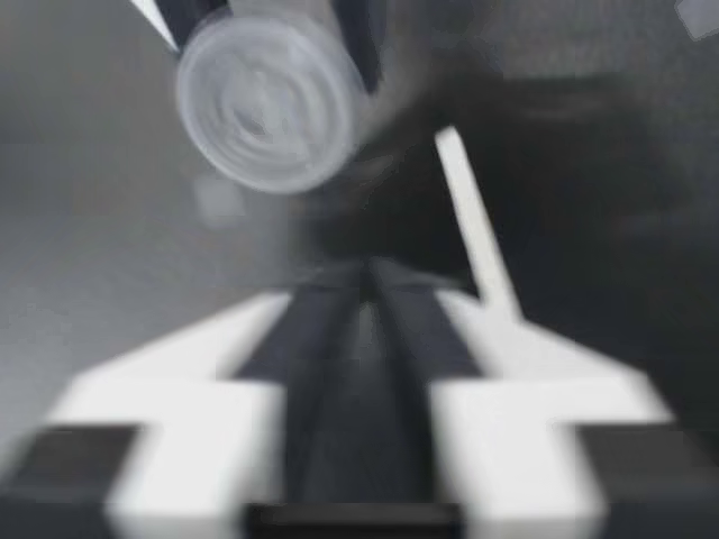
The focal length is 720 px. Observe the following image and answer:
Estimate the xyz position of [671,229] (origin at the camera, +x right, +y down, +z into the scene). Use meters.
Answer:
(0.114, -0.018, 0.258)

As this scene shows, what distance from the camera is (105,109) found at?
1.248ft

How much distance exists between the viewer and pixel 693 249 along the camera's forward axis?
253 mm

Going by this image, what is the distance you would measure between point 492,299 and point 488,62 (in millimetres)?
106

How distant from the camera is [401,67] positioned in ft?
1.055

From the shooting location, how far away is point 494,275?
0.907 ft

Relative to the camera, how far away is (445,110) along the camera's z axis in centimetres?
30.7

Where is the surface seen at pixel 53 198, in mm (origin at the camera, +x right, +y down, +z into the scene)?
(-159, -43, 375)

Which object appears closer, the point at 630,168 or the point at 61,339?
the point at 630,168

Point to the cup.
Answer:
[270,106]

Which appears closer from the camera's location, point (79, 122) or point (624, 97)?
point (624, 97)

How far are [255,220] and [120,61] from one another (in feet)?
0.452

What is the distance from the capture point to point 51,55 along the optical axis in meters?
0.410

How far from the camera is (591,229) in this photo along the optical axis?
0.269 m

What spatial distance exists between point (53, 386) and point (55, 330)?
0.028m

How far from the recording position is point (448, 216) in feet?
0.956

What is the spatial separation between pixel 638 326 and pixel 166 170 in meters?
0.229

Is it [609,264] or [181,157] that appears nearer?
[609,264]
